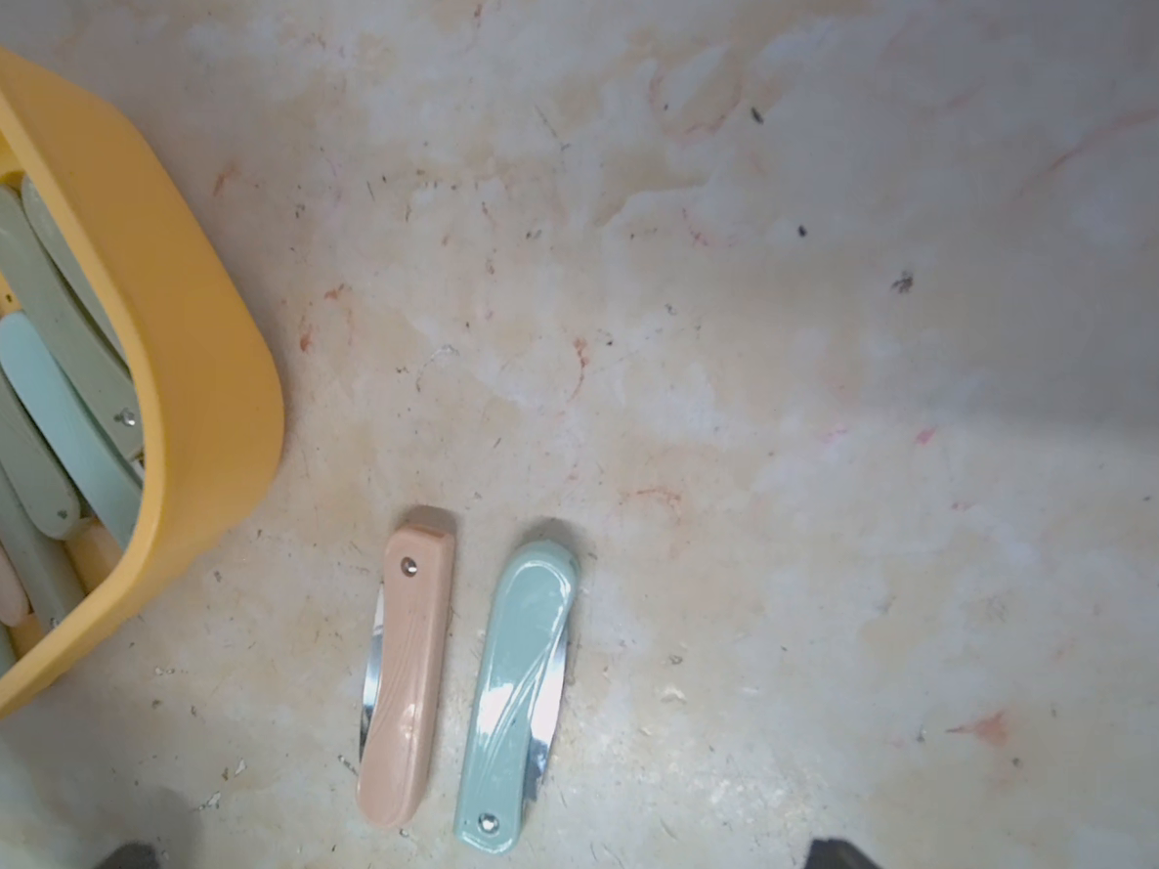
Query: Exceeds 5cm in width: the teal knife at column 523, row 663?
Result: No.
